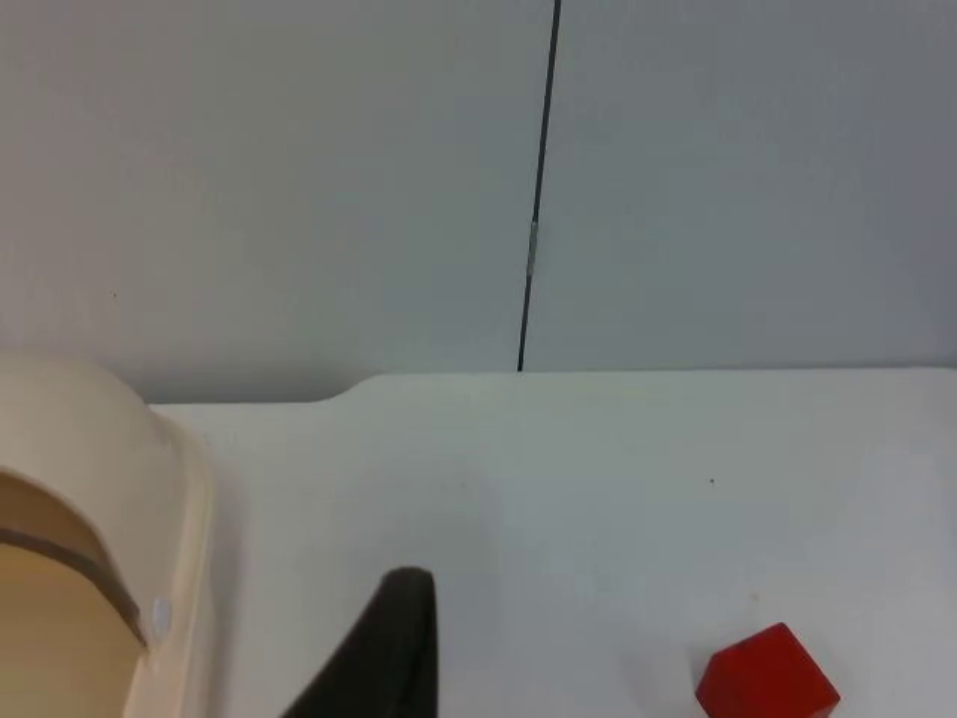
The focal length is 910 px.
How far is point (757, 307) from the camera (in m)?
0.673
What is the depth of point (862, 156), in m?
0.578
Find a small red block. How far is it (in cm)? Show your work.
Location: (766, 678)
Edge pixels: (705, 670), (821, 670)
Size in pixels = 821 − 705 = 116 px
Actual size ≈ 6.0 cm
Distance from the camera = focal length × actual size ÷ size in pixels = 910 × 6.0 ÷ 116 = 47.1 cm
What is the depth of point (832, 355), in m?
0.717
